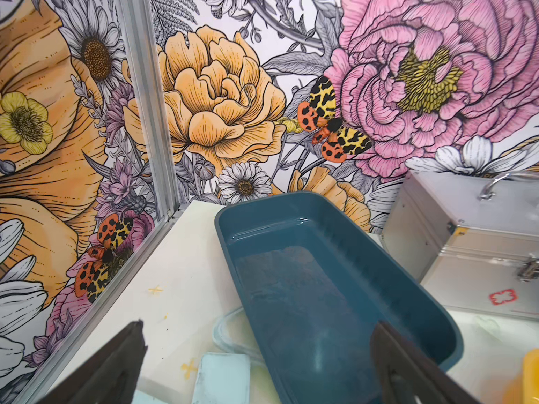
1. Which horizontal way, in image terms, does the blue bin at pixel <320, 282> need to be moved to align with the gripper?
left
2. To put the blue bin at pixel <320, 282> where the case at pixel <501, 249> is, should it go right or left in the photo?
right
